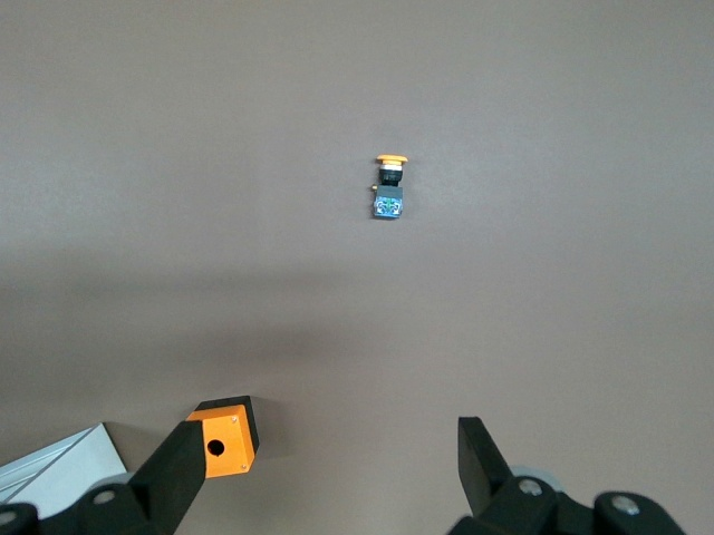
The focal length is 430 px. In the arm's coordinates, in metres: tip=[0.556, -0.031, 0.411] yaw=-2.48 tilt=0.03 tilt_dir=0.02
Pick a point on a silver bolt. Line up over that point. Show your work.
Silver bolt: at (623, 504)
Where the gripper would land: (355, 282)
Gap right in the image ≈ 0.069 m
Gap up in the image ≈ 0.014 m (measured in the arm's xy plane; from this camera angle, the point appears below the landing spot)
Image right, in the arm's axes = (cos(yaw), sin(yaw)) = (cos(-2.48), sin(-2.48)) = (-0.789, -0.614)
Image up, in the arm's axes = (-sin(yaw), cos(yaw)) = (0.614, -0.789)
Move = gap right × image right + gap up × image up = 0.069 × (-0.789, -0.614) + 0.014 × (0.614, -0.789) = (-0.046, -0.053) m
New position = tip + move = (0.556, -0.031) + (-0.046, -0.053) = (0.510, -0.084) m
Distance to move = √((-0.046)² + (-0.053)²) = 0.070 m
Already lined up (within 0.02 m)? 0.070 ≥ 0.02, so no
